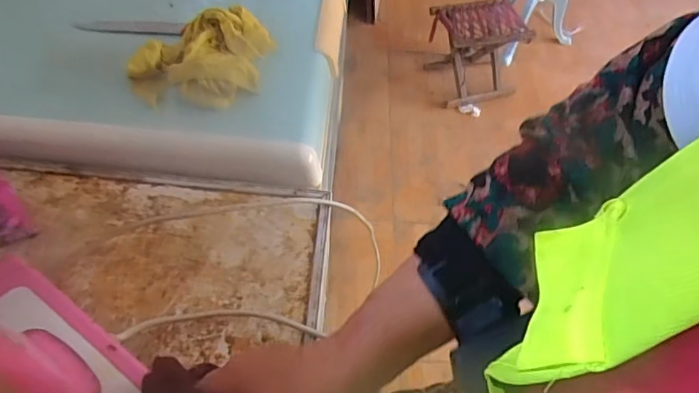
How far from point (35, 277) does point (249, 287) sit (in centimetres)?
17.6

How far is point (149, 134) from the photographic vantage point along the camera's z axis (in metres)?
0.57

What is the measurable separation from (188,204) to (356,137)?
3.996 feet

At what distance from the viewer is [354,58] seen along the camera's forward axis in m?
1.94

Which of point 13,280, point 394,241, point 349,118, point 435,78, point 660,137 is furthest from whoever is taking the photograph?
point 435,78

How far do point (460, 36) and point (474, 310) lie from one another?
5.370 ft

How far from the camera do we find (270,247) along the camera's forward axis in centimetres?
53.6

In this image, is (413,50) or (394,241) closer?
(394,241)

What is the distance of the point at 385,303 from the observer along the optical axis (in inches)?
12.19

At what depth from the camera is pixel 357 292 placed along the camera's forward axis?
1.46 metres

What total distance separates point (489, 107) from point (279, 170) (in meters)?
1.53

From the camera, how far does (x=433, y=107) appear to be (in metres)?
1.95

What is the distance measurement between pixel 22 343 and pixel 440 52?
6.746 ft

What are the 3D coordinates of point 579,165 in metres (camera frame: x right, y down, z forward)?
(0.130, -0.018, 0.289)

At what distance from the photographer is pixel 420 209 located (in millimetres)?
1629

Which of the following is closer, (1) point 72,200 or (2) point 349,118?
(1) point 72,200

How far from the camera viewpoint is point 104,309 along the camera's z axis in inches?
19.01

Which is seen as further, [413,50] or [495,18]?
[413,50]

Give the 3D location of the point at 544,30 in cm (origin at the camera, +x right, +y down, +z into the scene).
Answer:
(102.6, -86.8, 266.3)

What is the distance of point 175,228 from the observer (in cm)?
53.7

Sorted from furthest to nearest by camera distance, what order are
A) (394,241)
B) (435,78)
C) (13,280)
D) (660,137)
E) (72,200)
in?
(435,78) → (394,241) → (72,200) → (13,280) → (660,137)

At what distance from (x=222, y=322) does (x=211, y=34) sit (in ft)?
1.13

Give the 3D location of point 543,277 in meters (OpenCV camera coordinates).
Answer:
(0.093, 0.039, 0.247)
